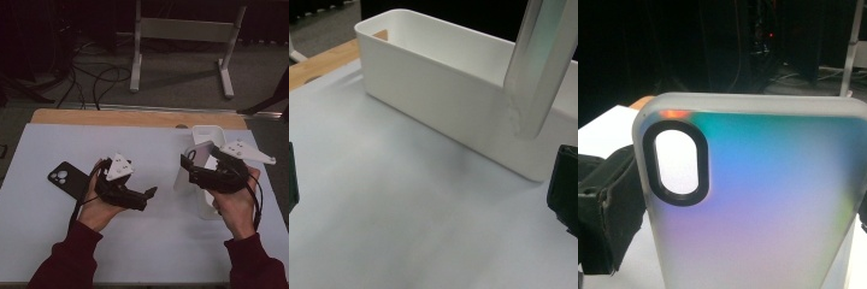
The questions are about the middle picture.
Find the depth of the spot at 316,236.

~219 mm

What's the camera depth reading for the spot at 295,135?

~299 mm

Could you tell me how far apart the white bin at 456,90 and the spot at 316,236 really are?

~193 mm

How much farther off is the white bin at 456,90 than the spot at 427,258?

~50 mm

